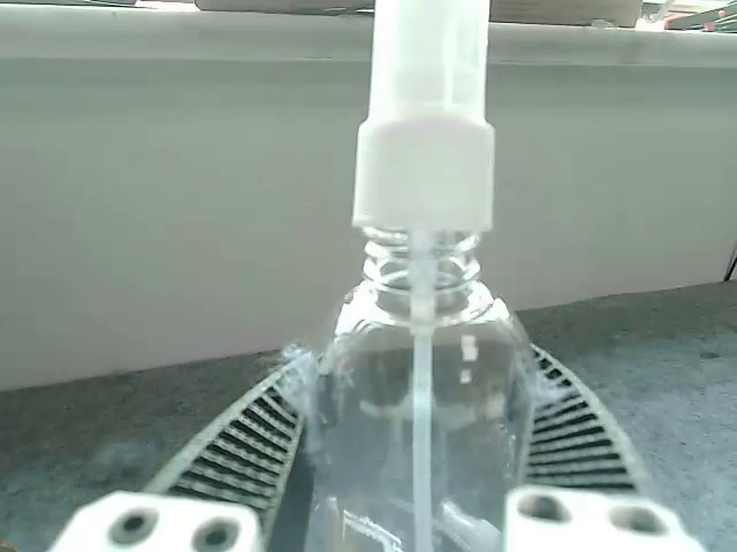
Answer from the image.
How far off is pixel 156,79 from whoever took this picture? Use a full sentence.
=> Seen from the camera, pixel 156,79 lies at a depth of 36.2 cm.
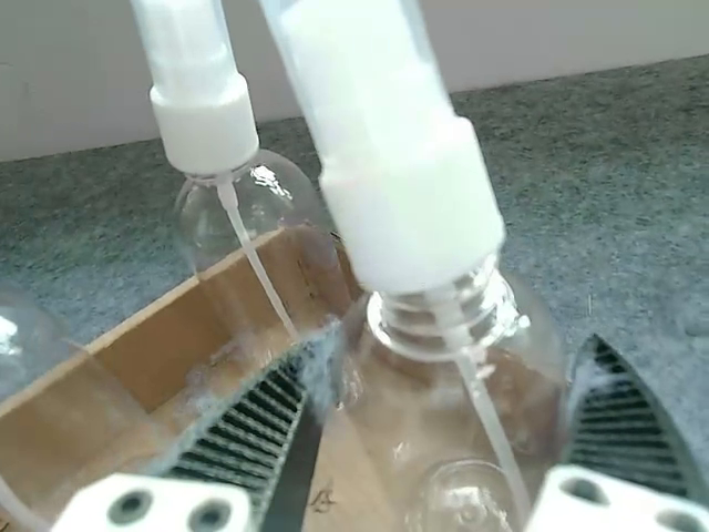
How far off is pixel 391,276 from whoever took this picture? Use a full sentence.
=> Seen from the camera, pixel 391,276 lies at a depth of 7.2 cm.
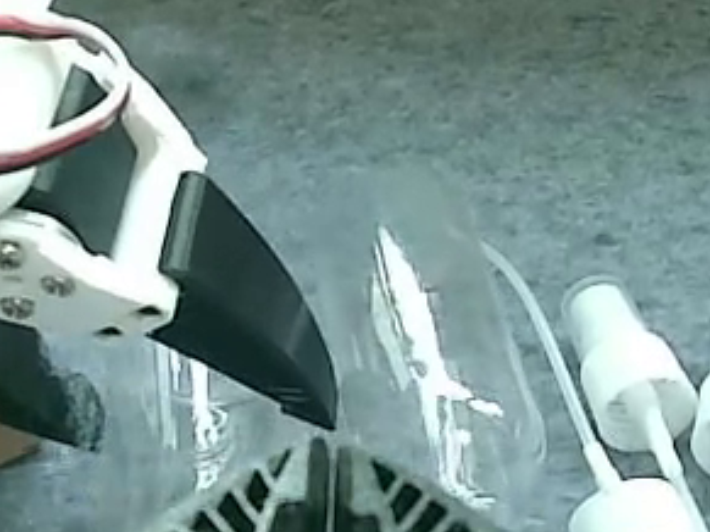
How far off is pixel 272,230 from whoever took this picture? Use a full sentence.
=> Seen from the camera, pixel 272,230 lies at a depth of 33.1 cm.
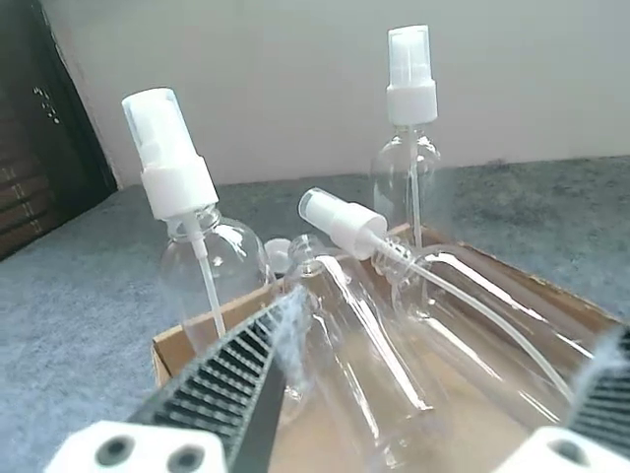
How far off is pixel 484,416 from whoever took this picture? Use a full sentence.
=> Seen from the camera, pixel 484,416 lies at a depth of 18.1 cm.
